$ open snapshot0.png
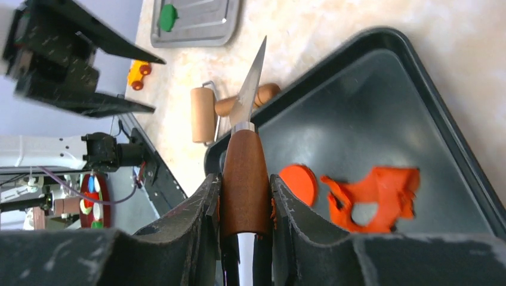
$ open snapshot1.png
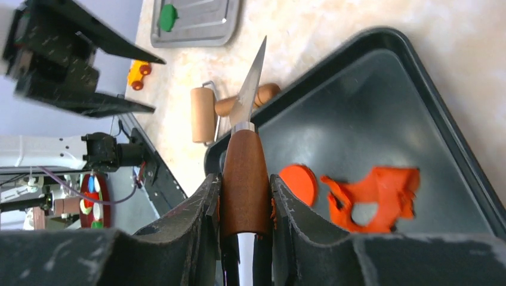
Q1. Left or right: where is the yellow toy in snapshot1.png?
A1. left

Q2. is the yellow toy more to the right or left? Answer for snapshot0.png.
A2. left

